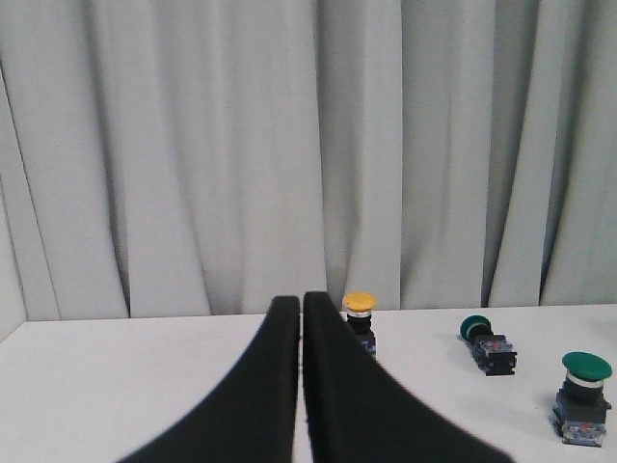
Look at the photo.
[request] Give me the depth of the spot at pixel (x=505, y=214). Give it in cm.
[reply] 65.6 cm.
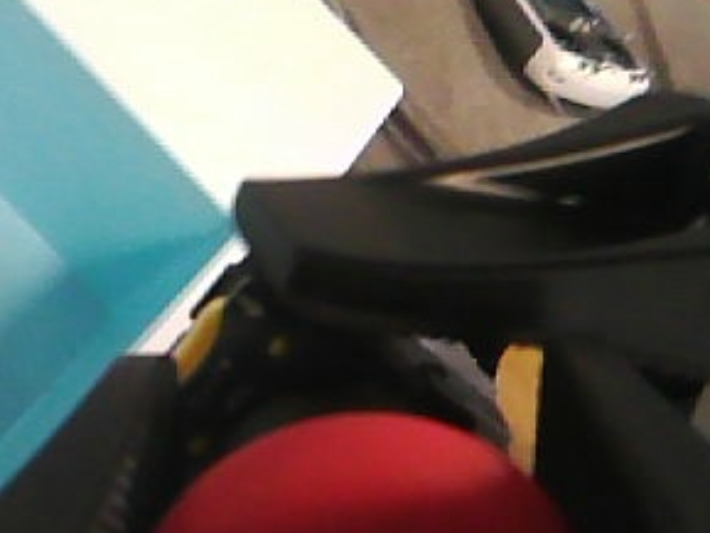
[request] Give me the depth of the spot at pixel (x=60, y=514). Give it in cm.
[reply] 8.8 cm.
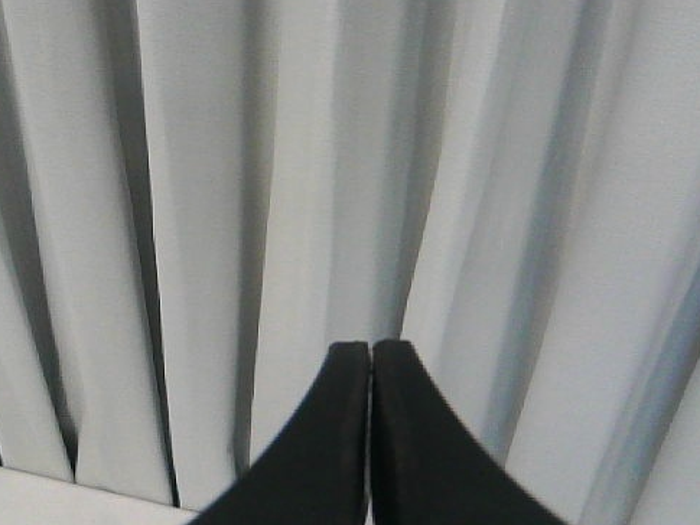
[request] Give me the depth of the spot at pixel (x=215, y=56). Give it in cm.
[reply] 49.5 cm.
